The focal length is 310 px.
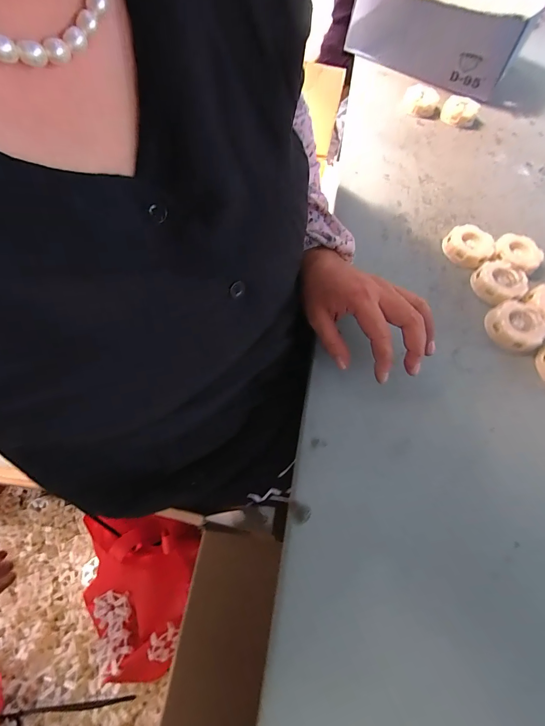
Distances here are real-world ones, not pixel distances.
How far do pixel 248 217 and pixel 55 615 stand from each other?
82.0 centimetres

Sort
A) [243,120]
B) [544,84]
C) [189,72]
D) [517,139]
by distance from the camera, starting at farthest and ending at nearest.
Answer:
[544,84]
[517,139]
[243,120]
[189,72]

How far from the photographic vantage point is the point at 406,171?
51.1cm

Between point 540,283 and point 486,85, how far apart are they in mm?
481

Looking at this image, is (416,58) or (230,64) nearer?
(230,64)

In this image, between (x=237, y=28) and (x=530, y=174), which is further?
(x=530, y=174)

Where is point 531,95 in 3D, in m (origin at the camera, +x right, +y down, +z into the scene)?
(0.568, -0.586, 0.687)

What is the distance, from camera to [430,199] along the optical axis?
48.4 centimetres

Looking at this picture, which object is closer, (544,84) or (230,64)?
(230,64)

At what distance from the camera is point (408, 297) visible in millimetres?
301

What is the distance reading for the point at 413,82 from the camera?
60.4 centimetres

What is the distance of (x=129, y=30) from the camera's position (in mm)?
152

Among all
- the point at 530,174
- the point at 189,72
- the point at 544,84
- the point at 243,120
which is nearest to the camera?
the point at 189,72

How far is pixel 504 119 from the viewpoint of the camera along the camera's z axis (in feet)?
1.975

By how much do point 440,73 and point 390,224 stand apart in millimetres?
437

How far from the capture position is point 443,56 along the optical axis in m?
0.607

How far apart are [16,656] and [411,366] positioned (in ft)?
2.655

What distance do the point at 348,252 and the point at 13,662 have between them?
2.871 feet

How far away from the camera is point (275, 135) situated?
21.5cm

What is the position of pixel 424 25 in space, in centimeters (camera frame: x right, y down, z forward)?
(29.6, -65.5, 60.8)

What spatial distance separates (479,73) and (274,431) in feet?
2.557

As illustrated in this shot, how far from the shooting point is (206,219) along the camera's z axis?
0.190m

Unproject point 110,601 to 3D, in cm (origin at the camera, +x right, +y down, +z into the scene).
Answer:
(-28.1, 41.3, 54.2)
